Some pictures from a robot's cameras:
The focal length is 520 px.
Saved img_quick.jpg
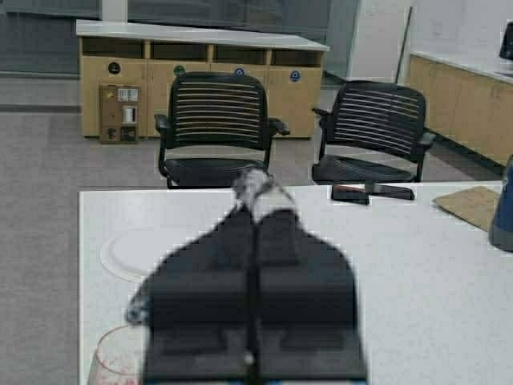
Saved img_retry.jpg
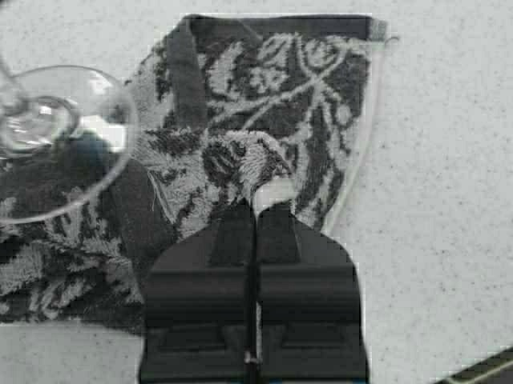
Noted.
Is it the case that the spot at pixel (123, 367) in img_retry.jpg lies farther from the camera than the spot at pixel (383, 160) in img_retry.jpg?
No

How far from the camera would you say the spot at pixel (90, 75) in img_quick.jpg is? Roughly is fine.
12 feet

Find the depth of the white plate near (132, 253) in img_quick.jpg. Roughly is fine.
3 feet

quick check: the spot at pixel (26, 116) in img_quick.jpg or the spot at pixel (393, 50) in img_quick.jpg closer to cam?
The spot at pixel (26, 116) in img_quick.jpg

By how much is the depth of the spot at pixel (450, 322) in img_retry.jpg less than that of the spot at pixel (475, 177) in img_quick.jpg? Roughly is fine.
13 feet

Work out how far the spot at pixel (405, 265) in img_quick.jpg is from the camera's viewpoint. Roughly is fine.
3 feet

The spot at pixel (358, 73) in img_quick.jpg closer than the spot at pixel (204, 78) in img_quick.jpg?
No

